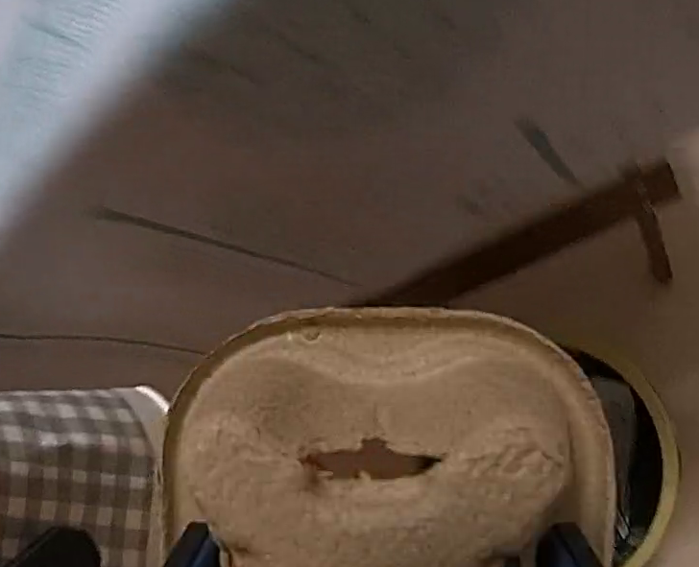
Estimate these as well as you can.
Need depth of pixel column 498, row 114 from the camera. Approximately 6.2 in.
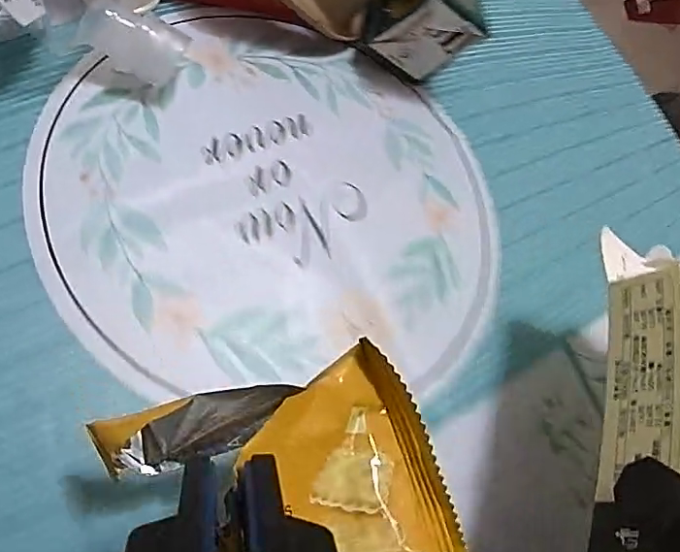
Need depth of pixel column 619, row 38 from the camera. Approximately 70.1 in.
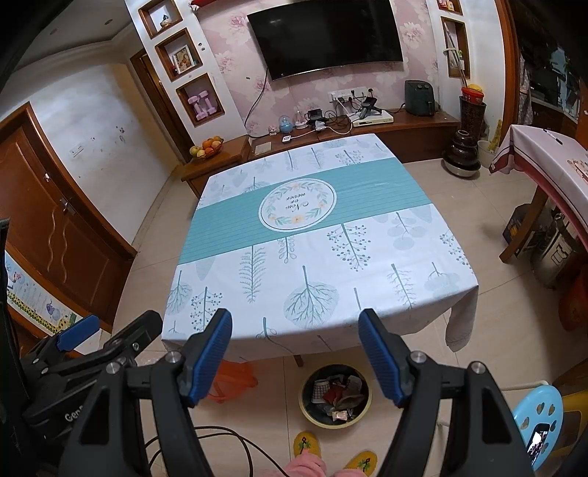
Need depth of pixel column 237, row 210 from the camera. Approximately 24.2 in.
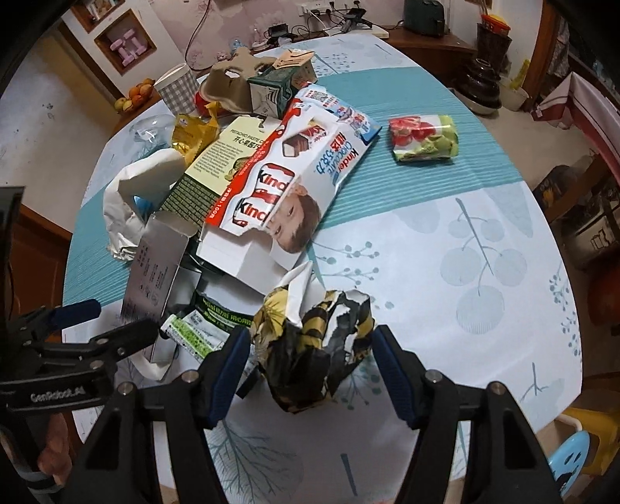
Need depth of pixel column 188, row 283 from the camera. Approximately 6.2 in.
